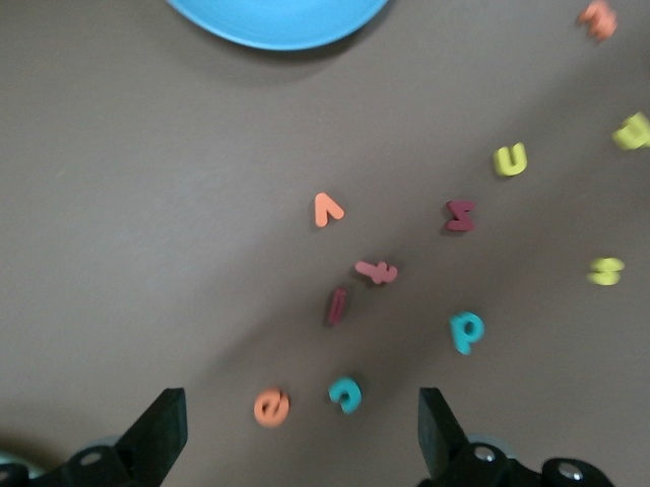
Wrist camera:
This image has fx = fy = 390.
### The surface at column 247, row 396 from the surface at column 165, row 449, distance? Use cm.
About 18.2 centimeters.

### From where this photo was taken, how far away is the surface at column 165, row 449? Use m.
The camera is 0.130 meters from the surface at column 165, row 449.

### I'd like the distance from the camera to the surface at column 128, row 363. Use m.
Approximately 0.290 meters.

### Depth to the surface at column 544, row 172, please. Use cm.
Maybe 33.7 centimeters.

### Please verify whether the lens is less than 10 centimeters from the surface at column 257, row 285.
nope

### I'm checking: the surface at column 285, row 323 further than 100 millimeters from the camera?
yep

